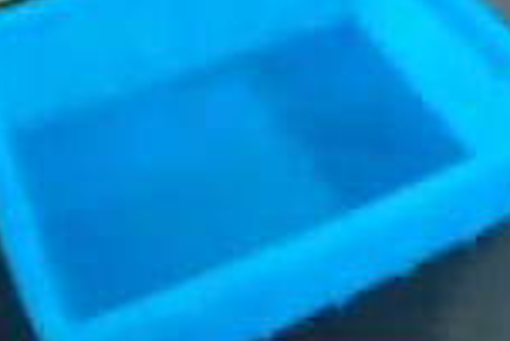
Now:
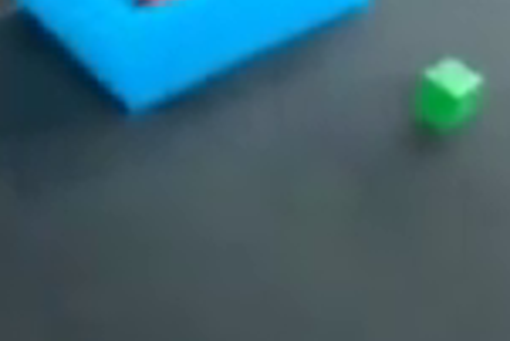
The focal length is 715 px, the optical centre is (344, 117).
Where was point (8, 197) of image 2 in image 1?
out of view
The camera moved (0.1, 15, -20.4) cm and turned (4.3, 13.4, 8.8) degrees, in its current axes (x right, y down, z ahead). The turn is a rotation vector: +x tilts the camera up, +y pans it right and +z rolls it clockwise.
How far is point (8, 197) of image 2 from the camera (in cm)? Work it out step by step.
Match in image 1: out of view, so can't triangulate
Depth by eye ≈ 35.0 cm
